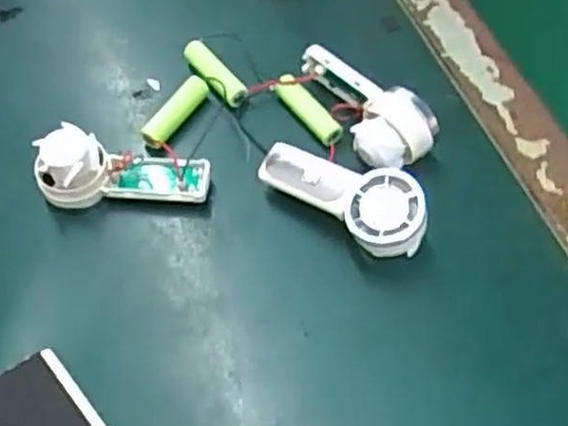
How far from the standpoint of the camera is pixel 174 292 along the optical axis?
38.7 centimetres

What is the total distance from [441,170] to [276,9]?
174 mm

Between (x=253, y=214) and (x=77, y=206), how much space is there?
9.8 cm

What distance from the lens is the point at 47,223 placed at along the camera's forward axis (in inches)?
16.26

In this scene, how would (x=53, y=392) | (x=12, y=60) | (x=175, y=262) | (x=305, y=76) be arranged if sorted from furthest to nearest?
(x=12, y=60), (x=305, y=76), (x=175, y=262), (x=53, y=392)

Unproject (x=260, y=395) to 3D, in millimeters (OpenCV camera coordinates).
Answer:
(-11, 88, 356)

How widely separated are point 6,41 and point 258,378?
0.309 m

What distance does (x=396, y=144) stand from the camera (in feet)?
1.313

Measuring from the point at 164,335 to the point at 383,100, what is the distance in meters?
0.173

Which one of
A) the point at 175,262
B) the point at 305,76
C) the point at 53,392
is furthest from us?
the point at 305,76

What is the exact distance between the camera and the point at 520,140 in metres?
0.427

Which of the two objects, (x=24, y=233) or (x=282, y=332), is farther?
(x=24, y=233)

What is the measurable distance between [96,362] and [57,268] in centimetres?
6.3

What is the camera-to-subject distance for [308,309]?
1.234 ft

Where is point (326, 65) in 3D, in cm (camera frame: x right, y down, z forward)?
(2.5, -8.7, 43.6)

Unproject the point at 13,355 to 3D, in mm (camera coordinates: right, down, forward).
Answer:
(-133, 70, 364)

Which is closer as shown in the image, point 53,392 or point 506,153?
point 53,392

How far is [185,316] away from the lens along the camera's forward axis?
0.379 metres

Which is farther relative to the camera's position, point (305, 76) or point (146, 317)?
point (305, 76)

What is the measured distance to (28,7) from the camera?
51.8 centimetres

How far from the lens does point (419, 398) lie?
35.2 cm

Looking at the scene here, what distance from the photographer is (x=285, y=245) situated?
1.302 feet

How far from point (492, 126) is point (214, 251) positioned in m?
0.179
